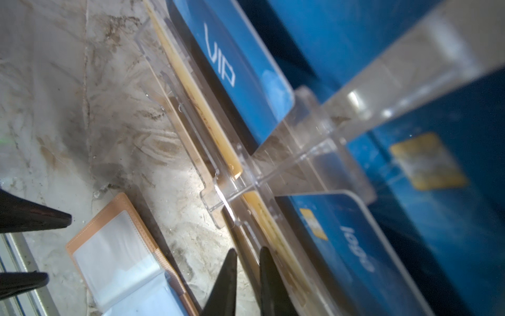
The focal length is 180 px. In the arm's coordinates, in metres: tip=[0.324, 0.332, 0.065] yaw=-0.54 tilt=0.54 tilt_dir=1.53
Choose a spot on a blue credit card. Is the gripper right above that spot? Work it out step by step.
Blue credit card: at (363, 263)
Going straight down, the gripper lands at: (263, 225)
Gap right in the picture ≈ 0.043 m
Gap up in the picture ≈ 0.024 m (measured parallel to the ground, though from here the point appears below the landing spot)
Picture right, in the arm's axes = (cos(yaw), sin(yaw)) = (cos(-0.54), sin(-0.54)) = (0.858, -0.514)
Picture up, in the arm's axes = (-sin(yaw), cos(yaw)) = (0.514, 0.858)
Move = gap right × picture right + gap up × picture up = 0.043 × (0.858, -0.514) + 0.024 × (0.514, 0.858) = (0.049, -0.002) m
Goal = tip + move = (0.324, 0.332) + (0.049, -0.002) = (0.373, 0.330) m
Length of the move = √(0.049² + (-0.002)²) = 0.049 m
Lined up (within 0.02 m)? 0.049 ≥ 0.02, so no
